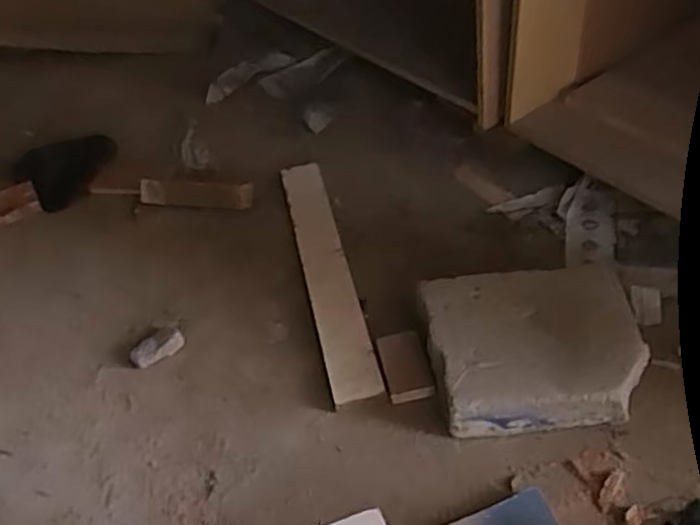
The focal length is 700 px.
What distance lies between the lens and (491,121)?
4.090 ft

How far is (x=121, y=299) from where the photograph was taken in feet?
3.55

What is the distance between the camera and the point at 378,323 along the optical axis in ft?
3.12

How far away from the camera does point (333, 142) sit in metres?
1.30

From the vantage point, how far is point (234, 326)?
996 mm

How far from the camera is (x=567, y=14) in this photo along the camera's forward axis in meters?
1.17

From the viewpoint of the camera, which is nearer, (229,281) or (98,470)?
(98,470)

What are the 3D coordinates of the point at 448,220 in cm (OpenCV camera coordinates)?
(15.7, -6.7, 110.6)

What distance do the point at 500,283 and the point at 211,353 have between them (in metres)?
0.41

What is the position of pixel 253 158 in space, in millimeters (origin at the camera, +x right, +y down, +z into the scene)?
(-182, -196, 1313)

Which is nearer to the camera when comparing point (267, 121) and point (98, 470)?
point (98, 470)

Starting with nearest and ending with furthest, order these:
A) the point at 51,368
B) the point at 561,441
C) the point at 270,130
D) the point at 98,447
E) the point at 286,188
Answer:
the point at 561,441 → the point at 98,447 → the point at 51,368 → the point at 286,188 → the point at 270,130

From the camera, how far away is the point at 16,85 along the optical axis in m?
1.54

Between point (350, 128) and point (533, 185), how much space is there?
0.37m

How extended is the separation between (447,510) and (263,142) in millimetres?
824

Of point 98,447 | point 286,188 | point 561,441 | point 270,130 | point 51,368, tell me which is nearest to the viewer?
point 561,441

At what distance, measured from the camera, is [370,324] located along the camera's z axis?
3.153 feet

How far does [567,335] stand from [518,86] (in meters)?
0.59

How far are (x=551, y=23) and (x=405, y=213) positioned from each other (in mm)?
408

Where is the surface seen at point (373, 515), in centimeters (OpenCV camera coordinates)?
(1.7, 17.9, 49.4)

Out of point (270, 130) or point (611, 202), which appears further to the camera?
point (270, 130)

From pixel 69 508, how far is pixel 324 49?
1052 millimetres

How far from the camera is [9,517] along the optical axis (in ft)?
2.73
